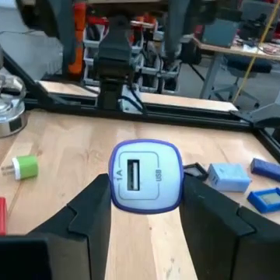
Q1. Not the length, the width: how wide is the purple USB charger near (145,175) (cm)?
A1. 2.9 centimetres

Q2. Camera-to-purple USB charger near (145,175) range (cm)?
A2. 9.7 centimetres

